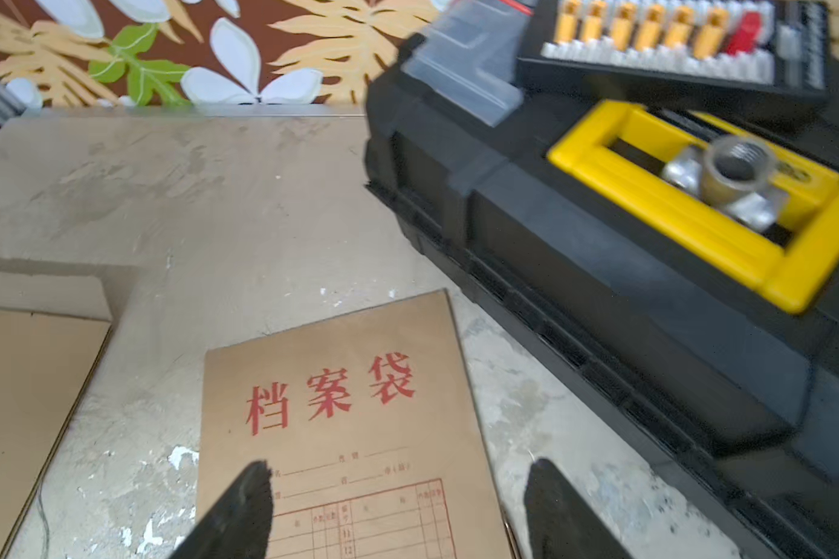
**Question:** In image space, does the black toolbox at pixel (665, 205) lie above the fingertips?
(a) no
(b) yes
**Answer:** b

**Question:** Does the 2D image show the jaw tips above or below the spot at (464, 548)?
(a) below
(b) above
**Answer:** b

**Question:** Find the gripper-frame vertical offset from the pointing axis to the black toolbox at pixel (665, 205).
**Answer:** 20 millimeters up.

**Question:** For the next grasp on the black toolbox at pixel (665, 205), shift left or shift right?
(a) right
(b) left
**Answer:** a

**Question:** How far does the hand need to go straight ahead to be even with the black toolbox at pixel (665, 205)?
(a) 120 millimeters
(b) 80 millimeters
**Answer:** a

